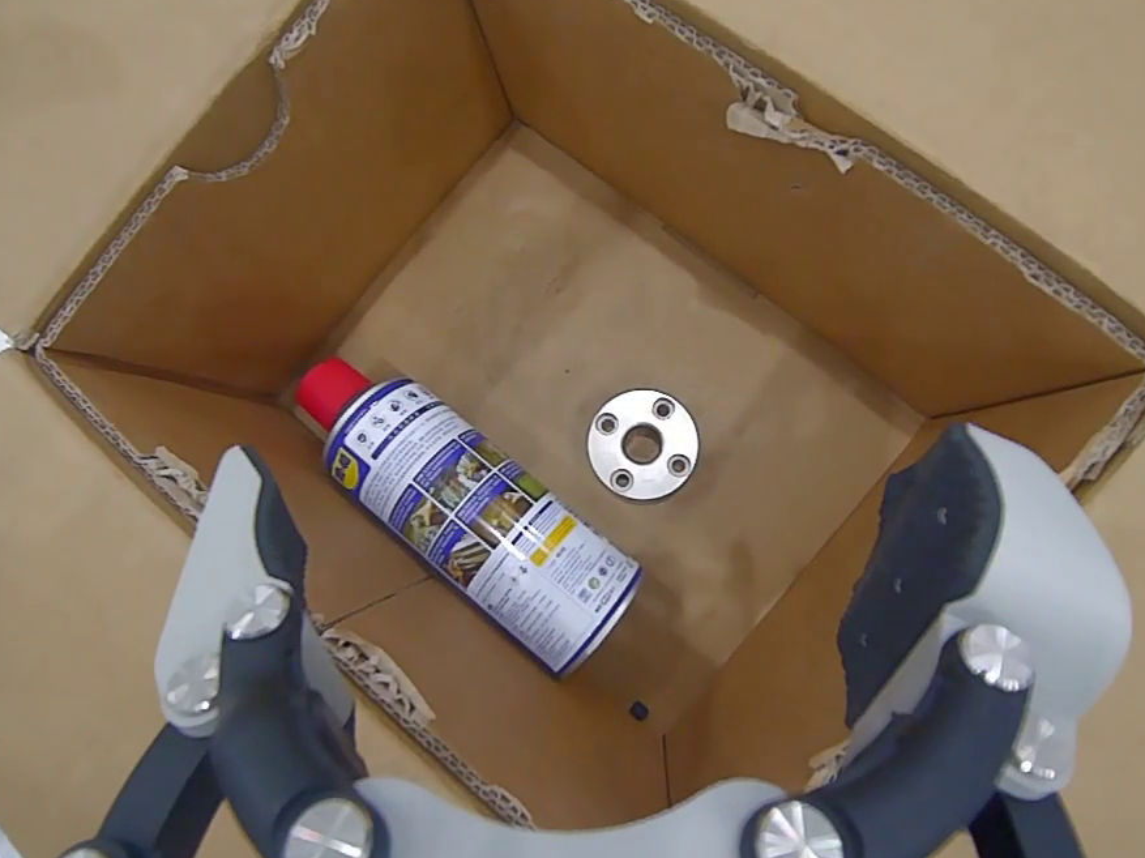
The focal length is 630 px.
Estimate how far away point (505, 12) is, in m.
0.261
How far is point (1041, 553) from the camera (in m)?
0.071
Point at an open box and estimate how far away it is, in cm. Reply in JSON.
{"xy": [692, 143], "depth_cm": 25.3}
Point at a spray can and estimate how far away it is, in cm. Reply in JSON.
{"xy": [478, 508], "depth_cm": 28.0}
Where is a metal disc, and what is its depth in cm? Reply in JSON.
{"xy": [644, 445], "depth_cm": 33.0}
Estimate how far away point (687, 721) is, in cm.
31.5
